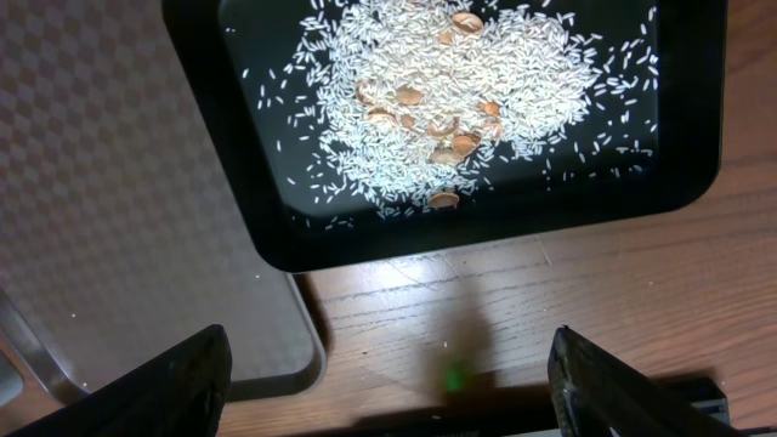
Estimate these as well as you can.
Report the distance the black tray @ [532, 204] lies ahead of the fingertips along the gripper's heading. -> 16.8 cm
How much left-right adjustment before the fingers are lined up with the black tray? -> 9.6 cm to the right
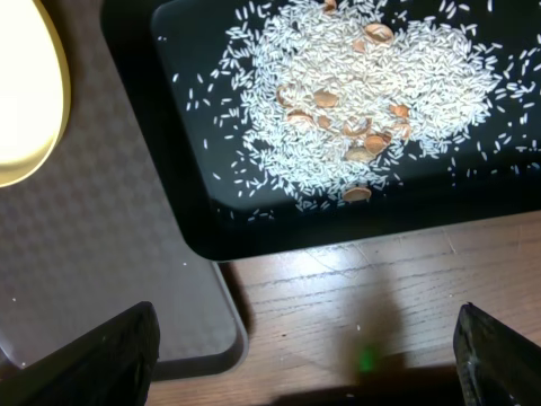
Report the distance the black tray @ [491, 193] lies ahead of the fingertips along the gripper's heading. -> 16.0 cm
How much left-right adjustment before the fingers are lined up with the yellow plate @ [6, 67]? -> 22.5 cm to the left
